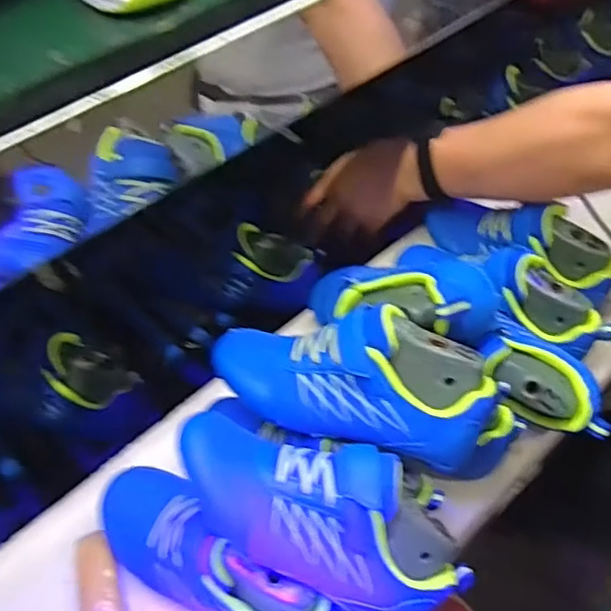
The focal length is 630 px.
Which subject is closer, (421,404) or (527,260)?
(421,404)

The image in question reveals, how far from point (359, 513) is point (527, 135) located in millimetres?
360

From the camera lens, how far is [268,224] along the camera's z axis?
846mm

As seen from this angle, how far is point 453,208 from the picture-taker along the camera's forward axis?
0.67 m

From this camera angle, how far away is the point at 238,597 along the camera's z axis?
16.64 inches

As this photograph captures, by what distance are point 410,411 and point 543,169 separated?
26.8 cm

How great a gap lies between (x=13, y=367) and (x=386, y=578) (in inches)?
18.57

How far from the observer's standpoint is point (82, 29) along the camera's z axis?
44.3cm

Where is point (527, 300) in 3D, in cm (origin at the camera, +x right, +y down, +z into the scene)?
(20.0, -0.3, 55.9)

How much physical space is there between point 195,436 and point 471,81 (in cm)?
73.1

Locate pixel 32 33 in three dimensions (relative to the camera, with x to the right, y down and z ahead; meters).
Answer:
(-0.181, -0.180, 0.434)

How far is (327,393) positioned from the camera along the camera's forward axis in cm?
44.4

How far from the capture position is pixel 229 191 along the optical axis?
31.35 inches

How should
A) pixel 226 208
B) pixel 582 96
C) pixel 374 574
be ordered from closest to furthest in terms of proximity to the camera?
pixel 374 574 < pixel 582 96 < pixel 226 208

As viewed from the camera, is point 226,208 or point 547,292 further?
point 226,208

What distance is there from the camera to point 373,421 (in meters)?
0.43

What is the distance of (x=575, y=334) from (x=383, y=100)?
55.3 centimetres

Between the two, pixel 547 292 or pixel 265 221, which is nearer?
pixel 547 292

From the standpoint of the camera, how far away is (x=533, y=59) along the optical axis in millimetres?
895

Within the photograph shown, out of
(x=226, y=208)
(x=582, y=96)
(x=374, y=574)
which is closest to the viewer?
(x=374, y=574)

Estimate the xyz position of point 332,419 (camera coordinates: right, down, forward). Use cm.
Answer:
(2.0, 8.1, 44.1)

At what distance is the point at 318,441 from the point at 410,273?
5.88 inches

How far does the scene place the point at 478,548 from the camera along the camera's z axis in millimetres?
1254
